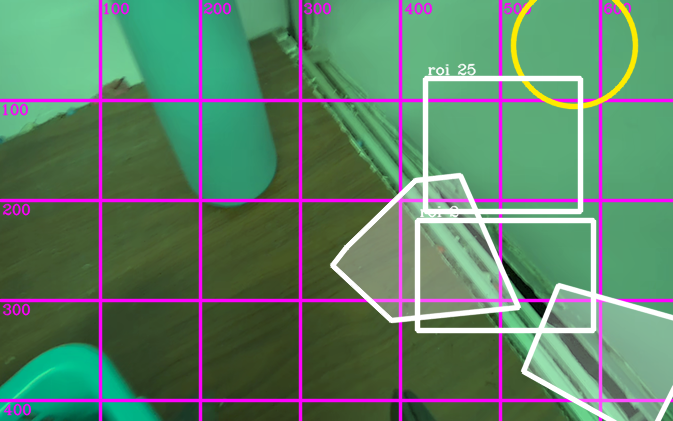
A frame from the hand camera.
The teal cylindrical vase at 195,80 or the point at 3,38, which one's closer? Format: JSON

{"result": "teal cylindrical vase at 195,80"}

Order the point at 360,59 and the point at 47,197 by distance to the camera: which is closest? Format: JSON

{"result": "point at 47,197"}

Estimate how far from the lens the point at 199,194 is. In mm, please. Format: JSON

{"result_mm": 349}

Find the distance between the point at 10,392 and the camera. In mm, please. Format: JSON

{"result_mm": 173}

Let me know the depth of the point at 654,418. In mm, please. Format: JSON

{"result_mm": 296}

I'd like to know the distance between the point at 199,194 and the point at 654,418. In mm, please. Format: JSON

{"result_mm": 430}

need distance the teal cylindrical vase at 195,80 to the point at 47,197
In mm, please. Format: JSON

{"result_mm": 259}

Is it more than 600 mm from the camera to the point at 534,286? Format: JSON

{"result": false}

